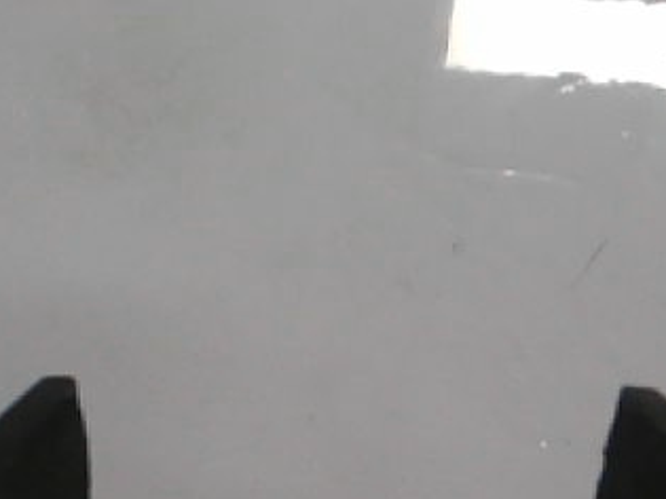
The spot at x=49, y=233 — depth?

Roughly 0.279m.

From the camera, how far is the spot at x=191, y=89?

0.285m or so.

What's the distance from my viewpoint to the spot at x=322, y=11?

Roughly 0.290m.

